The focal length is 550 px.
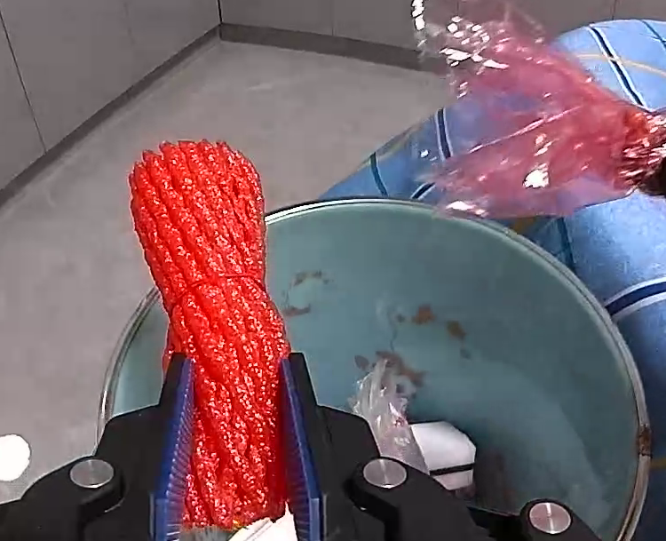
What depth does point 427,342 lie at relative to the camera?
335mm

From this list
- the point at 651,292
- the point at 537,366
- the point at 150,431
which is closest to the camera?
the point at 150,431

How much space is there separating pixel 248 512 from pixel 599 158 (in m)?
0.113

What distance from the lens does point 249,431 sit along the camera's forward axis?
0.371ft

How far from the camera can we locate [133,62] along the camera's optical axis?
1.397m

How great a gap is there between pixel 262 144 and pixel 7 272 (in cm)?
69.3

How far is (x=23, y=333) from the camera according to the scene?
3.014 ft

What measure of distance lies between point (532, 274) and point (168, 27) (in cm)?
153.6

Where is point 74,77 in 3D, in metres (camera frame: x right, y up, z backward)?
(-0.635, 0.483, -1.199)

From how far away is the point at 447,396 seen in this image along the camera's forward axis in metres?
0.352

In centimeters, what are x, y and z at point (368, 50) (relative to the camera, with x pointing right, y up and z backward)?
(12.7, 68.3, -162.5)

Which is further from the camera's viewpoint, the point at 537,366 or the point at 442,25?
the point at 537,366

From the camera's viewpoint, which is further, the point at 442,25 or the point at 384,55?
the point at 384,55

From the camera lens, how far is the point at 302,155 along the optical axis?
4.351 feet

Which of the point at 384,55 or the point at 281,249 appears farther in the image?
the point at 384,55

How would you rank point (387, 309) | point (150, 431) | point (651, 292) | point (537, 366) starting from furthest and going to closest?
point (387, 309), point (537, 366), point (651, 292), point (150, 431)

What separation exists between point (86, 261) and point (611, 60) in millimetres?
1013

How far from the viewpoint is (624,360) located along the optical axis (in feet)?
0.693

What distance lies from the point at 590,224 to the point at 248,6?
5.507 ft

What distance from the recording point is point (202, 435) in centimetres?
11.2

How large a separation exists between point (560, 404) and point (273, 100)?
139.0cm

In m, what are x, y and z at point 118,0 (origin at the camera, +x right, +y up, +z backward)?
(-0.544, 0.714, -1.238)

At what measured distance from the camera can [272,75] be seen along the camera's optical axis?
161.0 centimetres
